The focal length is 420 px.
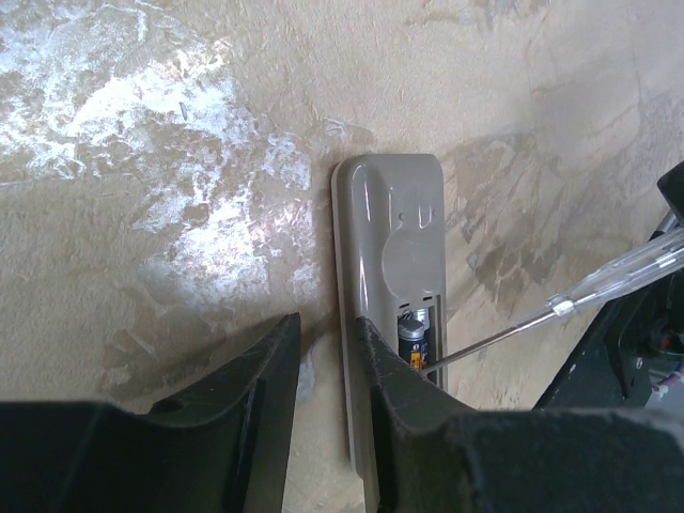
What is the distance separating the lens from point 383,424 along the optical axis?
0.205 ft

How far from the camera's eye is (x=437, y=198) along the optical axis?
16.7 centimetres

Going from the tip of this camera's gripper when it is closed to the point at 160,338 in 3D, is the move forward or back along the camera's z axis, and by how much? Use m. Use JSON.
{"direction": "back", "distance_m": 0.023}

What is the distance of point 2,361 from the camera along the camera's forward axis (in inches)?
4.07

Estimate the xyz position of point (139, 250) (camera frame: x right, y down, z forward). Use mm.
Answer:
(-60, -3, 119)

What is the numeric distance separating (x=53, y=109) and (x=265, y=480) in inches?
4.07

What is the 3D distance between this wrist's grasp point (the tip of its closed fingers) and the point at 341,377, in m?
0.03

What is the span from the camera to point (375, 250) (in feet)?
0.49

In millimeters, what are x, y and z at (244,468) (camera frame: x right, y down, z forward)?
(-18, 35, 70)

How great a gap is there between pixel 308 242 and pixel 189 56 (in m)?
0.07

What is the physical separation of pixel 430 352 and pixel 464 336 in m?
0.05

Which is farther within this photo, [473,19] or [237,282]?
[473,19]

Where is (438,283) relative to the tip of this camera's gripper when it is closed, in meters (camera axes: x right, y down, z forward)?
(0.045, -0.015, 0.021)

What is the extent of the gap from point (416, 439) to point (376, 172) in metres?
0.12

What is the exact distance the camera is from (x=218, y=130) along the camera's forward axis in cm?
12.9

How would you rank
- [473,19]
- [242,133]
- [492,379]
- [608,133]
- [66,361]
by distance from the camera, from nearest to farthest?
[66,361] → [242,133] → [473,19] → [492,379] → [608,133]

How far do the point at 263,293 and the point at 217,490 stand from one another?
0.09 metres

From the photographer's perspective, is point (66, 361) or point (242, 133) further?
point (242, 133)

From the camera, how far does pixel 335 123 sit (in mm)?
154

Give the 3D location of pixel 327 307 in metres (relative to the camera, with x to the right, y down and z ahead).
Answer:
(-0.008, 0.018, 0.161)

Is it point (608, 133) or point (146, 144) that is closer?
point (146, 144)

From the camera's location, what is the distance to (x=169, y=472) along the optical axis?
48 mm

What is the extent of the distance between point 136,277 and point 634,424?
12.1cm

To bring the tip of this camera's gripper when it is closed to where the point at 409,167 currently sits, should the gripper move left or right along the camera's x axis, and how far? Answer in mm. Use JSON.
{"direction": "right", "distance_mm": 31}

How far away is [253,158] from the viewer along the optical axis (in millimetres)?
136

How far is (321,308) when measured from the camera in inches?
6.26

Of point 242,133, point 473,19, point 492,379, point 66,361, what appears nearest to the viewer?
point 66,361
